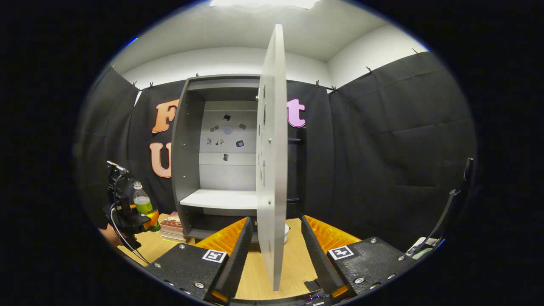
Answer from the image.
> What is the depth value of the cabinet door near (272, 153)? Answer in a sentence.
The cabinet door near (272, 153) has a depth from the camera of 16.5 cm.
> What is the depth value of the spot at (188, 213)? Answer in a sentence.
The spot at (188, 213) has a depth from the camera of 51.1 cm.
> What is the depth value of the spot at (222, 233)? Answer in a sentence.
The spot at (222, 233) has a depth from the camera of 10.4 cm.
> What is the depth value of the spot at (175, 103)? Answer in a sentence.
The spot at (175, 103) has a depth from the camera of 83.5 cm.
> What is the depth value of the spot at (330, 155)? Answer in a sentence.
The spot at (330, 155) has a depth from the camera of 115.1 cm.
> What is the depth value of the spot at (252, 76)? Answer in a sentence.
The spot at (252, 76) has a depth from the camera of 51.9 cm.
